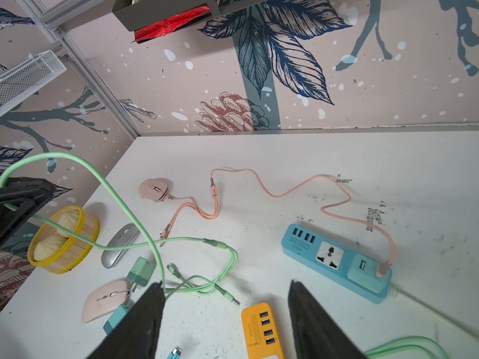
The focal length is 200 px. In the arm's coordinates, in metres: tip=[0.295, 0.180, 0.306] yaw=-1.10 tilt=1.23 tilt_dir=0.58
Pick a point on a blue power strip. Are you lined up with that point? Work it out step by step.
Blue power strip: pixel (329, 258)
Going straight down, the gripper lands at: (286, 352)
Gap right in the picture ≈ 0.092 m
Gap up in the picture ≈ 0.108 m
Picture right, in the arm's axes = (cos(yaw), sin(yaw)) = (cos(-1.10), sin(-1.10)) = (0.454, -0.891)
Picture up, in the arm's axes = (-sin(yaw), cos(yaw)) = (0.891, 0.454)
Move = gap right * picture right + gap up * picture up = 0.092 * (0.454, -0.891) + 0.108 * (0.891, 0.454) = (0.138, -0.033) m
Goal = tip + move = (0.295, 0.180) + (0.138, -0.033) = (0.433, 0.147) m
Distance to move = sqrt(0.138^2 + (-0.033)^2) = 0.142 m
Lined up (within 0.02 m)? 0.142 >= 0.02, so no
